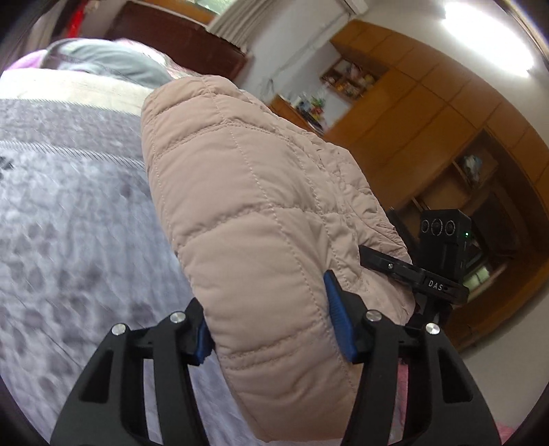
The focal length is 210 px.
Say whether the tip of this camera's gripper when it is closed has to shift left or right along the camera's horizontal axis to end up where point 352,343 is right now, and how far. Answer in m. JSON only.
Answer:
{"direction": "right", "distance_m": 0.031}

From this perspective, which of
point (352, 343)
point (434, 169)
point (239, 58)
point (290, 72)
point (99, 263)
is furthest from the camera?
point (290, 72)

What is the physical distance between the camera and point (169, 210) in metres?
0.097

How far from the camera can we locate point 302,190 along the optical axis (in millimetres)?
120

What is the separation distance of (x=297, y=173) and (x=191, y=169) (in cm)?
6.2

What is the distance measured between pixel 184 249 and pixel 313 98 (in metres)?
3.350

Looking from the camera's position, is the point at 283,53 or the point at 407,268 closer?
the point at 407,268

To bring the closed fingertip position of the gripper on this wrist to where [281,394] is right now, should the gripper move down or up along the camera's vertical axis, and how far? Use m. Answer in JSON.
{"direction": "down", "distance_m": 0.040}

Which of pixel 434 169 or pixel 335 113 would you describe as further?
pixel 335 113

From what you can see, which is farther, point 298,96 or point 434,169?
point 298,96

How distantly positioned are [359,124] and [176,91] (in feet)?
6.622

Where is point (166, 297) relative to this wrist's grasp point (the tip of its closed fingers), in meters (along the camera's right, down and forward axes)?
(-0.098, 0.030, 0.035)

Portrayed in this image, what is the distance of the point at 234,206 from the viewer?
9.3 cm

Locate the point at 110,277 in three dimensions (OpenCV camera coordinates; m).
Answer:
(-0.142, 0.045, 0.137)

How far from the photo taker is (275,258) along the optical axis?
89 mm

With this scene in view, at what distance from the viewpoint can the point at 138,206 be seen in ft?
0.660

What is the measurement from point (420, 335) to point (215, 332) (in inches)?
3.45

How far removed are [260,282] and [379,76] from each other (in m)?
2.906

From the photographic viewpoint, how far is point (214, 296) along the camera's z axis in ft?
0.264

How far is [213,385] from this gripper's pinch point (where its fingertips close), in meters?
0.114

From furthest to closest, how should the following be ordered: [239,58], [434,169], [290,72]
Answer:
[290,72], [239,58], [434,169]

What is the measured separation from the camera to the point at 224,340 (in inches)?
2.99

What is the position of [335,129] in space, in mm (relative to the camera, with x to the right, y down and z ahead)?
(615, -982, 1932)

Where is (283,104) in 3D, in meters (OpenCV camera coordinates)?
(0.111, -1.622, 2.489)

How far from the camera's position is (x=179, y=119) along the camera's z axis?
11.5 centimetres

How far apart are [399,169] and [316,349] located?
70.17 inches

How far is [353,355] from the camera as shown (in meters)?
0.067
